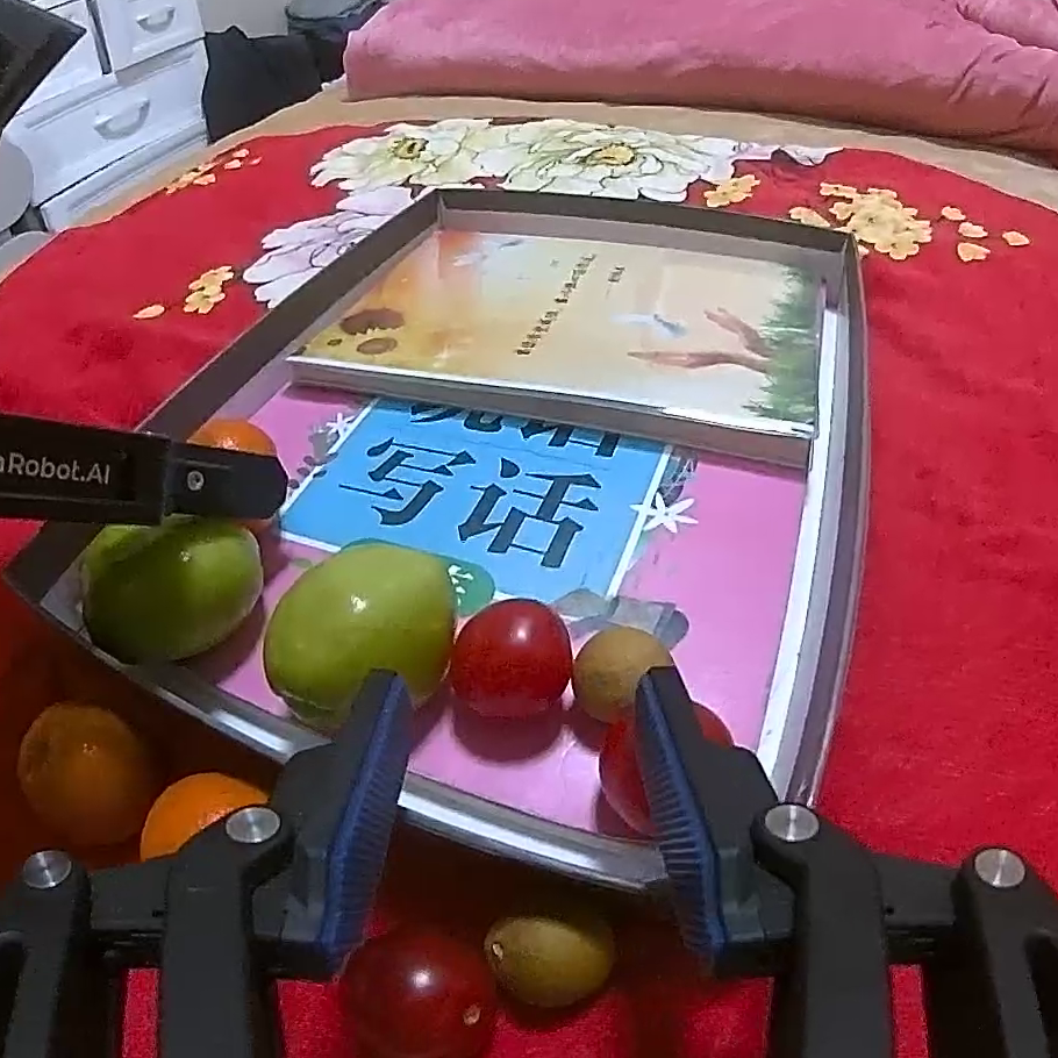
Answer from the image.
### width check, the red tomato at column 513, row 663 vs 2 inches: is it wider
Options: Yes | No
No

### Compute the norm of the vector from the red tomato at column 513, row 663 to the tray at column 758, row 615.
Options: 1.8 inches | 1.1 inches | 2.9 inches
2.9 inches

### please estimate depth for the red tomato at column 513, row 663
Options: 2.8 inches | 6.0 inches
6.0 inches

